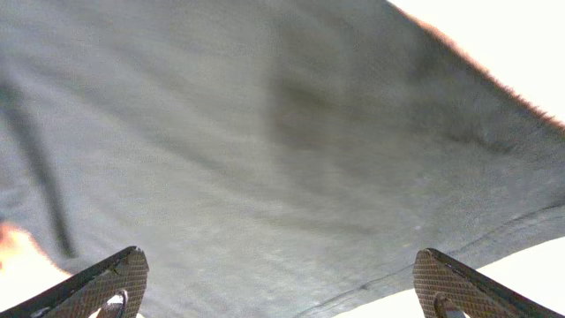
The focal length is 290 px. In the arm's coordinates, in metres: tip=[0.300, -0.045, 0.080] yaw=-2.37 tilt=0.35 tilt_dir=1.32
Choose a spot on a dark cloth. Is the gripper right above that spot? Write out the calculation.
Dark cloth: at (274, 140)
Going straight down, the gripper lands at: (327, 133)
Offset right in the picture ≈ -0.032 m
Offset up in the picture ≈ -0.012 m
Picture right, in the arm's axes = (cos(yaw), sin(yaw)) = (cos(-2.37), sin(-2.37)) = (-0.717, -0.697)
Picture up, in the arm's axes = (-sin(yaw), cos(yaw)) = (0.697, -0.717)
Move = offset right × picture right + offset up × picture up = -0.032 × (-0.717, -0.697) + (-0.012) × (0.697, -0.717) = (0.015, 0.031) m
Target = tip + move = (0.300, -0.045) + (0.015, 0.031) = (0.315, -0.014) m
Distance to move = √(0.015² + 0.031²) = 0.034 m
Lined up (within 0.02 m)? 0.034 ≥ 0.02, so no
